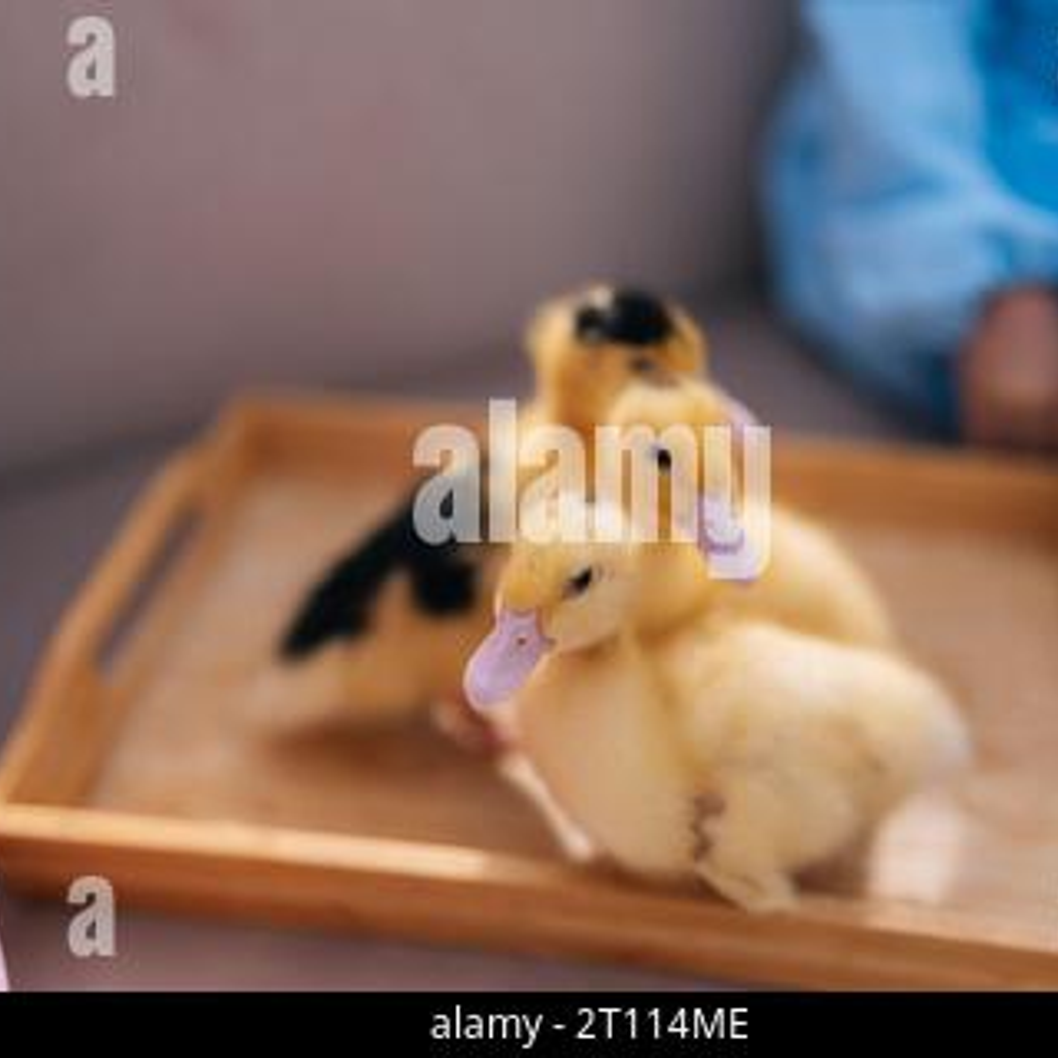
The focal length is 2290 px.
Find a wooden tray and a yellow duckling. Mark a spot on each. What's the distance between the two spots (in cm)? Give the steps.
Wooden tray: at (484, 854), depth ≈ 70.5 cm
Yellow duckling: at (702, 722), depth ≈ 66.0 cm
Offset in the image plane ≈ 7.9 cm
Depth offset = 70.5 − 66.0 = 4.5 cm
Straight-line distance = √(offset in the image plane² + depth offset²) = √(7.9² + 4.5²) = 9.1 cm
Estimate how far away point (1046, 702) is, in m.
0.798
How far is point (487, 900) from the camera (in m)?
0.696
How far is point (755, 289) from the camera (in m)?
1.017
